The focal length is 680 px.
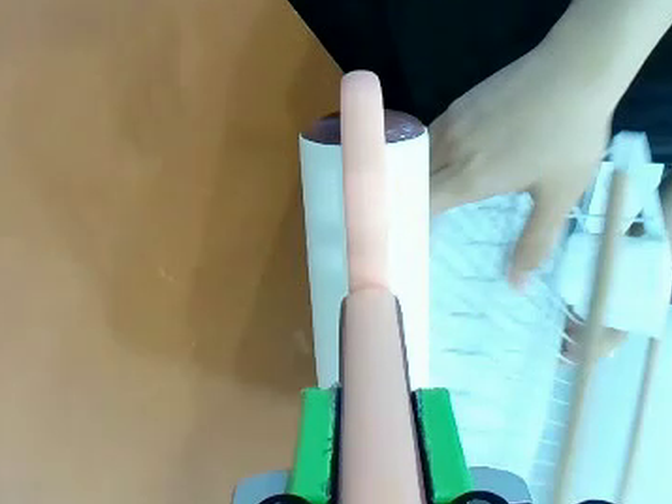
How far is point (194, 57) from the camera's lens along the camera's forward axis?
1.428 ft

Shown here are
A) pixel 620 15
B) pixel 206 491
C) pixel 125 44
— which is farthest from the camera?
pixel 206 491

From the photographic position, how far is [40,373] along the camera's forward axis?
381mm

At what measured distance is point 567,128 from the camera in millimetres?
348

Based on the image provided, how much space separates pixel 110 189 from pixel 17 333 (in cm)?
10.4

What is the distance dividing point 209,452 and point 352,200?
1.293ft

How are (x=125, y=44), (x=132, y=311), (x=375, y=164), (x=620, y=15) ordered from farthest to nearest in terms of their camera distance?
(x=132, y=311), (x=125, y=44), (x=620, y=15), (x=375, y=164)

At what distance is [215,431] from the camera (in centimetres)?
51.7

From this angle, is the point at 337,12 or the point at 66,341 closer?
the point at 66,341

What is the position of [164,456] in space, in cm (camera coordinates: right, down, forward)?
(-12.6, 14.9, 47.5)

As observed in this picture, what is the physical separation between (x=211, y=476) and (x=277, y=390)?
0.095m

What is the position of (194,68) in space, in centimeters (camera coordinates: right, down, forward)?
(-9.5, -12.1, 43.7)

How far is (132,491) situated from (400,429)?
0.386 metres

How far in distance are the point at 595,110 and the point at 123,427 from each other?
35.8cm

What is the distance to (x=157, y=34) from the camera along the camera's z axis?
40.6cm

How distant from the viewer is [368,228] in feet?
0.567

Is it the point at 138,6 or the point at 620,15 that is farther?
the point at 138,6

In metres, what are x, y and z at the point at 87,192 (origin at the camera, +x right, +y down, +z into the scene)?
(-0.148, -0.035, 0.389)

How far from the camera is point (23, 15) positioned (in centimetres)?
33.0

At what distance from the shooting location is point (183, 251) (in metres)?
0.461

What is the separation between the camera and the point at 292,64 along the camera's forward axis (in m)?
0.514

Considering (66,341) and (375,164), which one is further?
(66,341)

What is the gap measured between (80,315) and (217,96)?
6.85 inches
